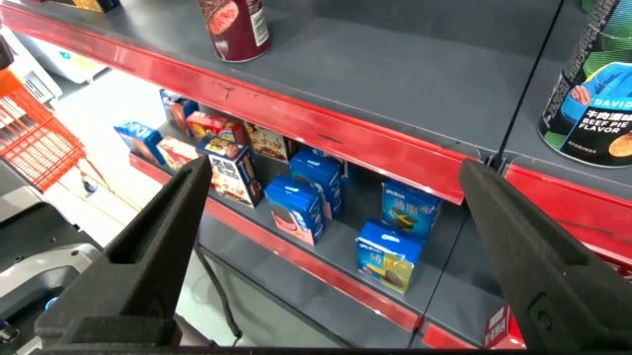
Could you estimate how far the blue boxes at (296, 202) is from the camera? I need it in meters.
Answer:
0.580 meters
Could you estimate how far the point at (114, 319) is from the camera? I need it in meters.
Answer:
0.064 meters
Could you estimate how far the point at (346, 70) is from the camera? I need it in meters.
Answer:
0.333 meters
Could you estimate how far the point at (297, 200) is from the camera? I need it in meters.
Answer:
0.583 meters
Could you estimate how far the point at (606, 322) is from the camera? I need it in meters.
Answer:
0.066 meters
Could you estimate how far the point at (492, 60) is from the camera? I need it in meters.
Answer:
0.315 meters
